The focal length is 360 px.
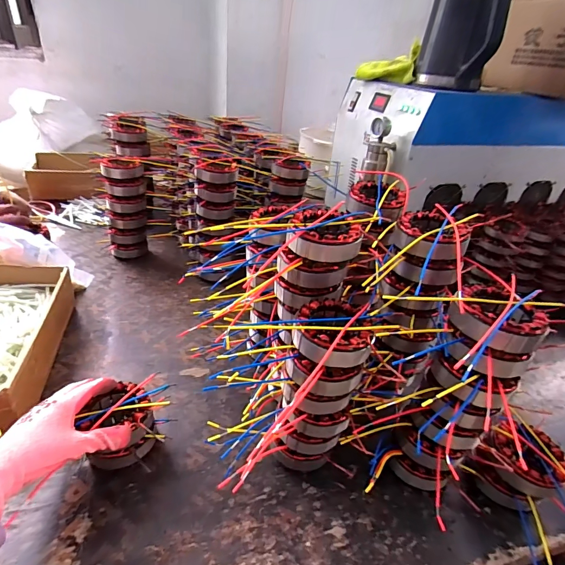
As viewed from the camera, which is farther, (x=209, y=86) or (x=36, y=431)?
(x=209, y=86)

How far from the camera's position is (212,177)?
71.1 centimetres

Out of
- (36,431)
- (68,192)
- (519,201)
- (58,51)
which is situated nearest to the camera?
(36,431)

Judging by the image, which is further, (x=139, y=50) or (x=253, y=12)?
(x=139, y=50)

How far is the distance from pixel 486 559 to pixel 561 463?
0.144 m

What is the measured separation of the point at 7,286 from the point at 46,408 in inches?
15.70

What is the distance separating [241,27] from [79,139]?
28.16 inches

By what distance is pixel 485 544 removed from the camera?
1.376 feet

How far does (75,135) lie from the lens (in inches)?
51.70

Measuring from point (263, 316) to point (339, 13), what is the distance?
1.571 meters

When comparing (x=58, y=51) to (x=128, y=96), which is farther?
(x=128, y=96)

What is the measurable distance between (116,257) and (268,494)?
2.168 ft

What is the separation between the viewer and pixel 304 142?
1293 millimetres

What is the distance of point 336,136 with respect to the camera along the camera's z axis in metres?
1.066

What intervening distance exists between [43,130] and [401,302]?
4.446 feet

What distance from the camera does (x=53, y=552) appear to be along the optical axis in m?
0.365

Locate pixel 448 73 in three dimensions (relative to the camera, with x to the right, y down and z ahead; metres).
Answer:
(0.363, -0.457, 0.791)

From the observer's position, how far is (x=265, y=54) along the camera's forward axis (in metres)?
1.355

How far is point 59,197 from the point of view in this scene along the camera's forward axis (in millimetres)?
1096

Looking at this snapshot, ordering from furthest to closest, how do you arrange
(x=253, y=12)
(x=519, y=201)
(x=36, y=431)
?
(x=253, y=12) > (x=519, y=201) > (x=36, y=431)

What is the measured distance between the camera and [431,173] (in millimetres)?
840

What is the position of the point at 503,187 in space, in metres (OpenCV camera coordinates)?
(0.582, -0.250, 0.950)

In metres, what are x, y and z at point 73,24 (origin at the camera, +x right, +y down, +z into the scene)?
(-0.887, -1.094, 1.519)
